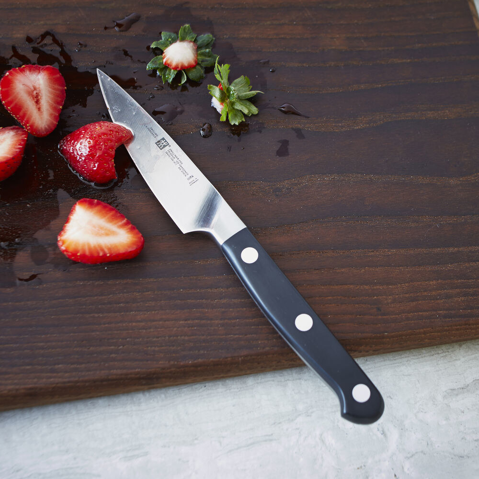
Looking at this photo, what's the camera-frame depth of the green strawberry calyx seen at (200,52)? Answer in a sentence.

Looking through the camera, the green strawberry calyx seen at (200,52) is about 356 millimeters away.

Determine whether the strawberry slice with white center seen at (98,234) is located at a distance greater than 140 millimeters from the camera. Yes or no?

Yes

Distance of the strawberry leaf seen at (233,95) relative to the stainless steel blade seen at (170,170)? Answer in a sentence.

The segment joining the stainless steel blade seen at (170,170) and the strawberry leaf seen at (233,95) has a length of 51 millimeters.

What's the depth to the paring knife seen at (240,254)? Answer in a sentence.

Looking through the camera, the paring knife seen at (240,254) is about 314 millimeters away.

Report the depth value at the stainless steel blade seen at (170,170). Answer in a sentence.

The distance from the camera to the stainless steel blade seen at (170,170) is 329 millimeters.

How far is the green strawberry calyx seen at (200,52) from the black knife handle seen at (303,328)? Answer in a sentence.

Taking depth into account, the green strawberry calyx seen at (200,52) and the black knife handle seen at (303,328) are 156 millimeters apart.

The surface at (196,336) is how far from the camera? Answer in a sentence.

The camera's distance to the surface at (196,336) comes out to 317 millimeters.

